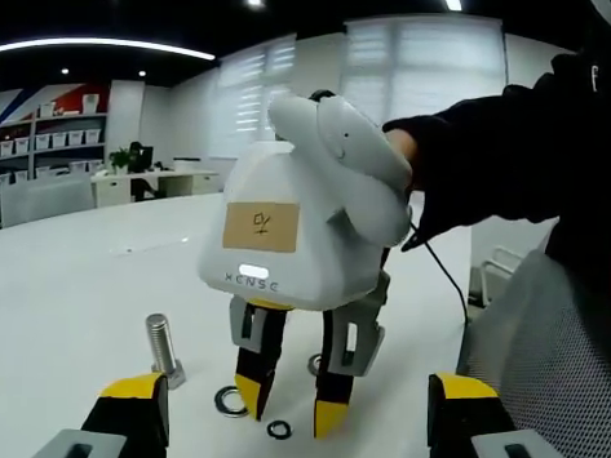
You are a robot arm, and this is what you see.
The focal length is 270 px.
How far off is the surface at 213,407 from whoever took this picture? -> I'd estimate 0.6 feet.
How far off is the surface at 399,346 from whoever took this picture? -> I'd estimate 1.0 feet.
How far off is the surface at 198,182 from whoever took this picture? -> I'd estimate 10.3 feet.
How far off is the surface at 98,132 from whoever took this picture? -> I'd estimate 12.5 feet.
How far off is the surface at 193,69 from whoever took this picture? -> I'd estimate 13.9 feet.
